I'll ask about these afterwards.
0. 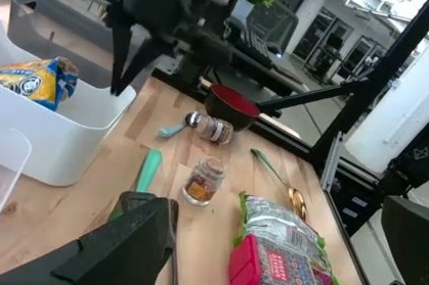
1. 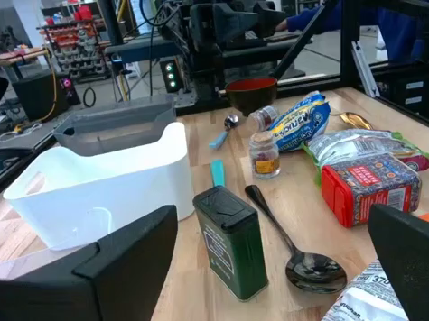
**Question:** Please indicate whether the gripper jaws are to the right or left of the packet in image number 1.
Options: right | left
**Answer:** left

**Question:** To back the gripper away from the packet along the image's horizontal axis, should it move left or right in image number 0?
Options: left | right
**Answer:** right

